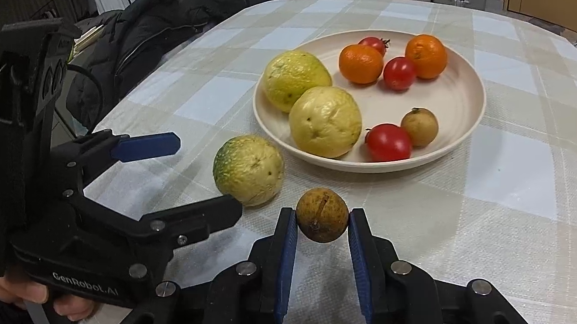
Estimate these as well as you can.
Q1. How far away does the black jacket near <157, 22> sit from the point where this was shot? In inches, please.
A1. approximately 24.6 in

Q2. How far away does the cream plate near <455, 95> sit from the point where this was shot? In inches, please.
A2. approximately 8.5 in

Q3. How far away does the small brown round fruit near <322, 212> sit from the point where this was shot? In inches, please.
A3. approximately 4.5 in

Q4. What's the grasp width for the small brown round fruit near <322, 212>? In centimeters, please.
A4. approximately 2.5 cm

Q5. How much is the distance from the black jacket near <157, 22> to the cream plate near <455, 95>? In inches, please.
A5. approximately 32.0 in

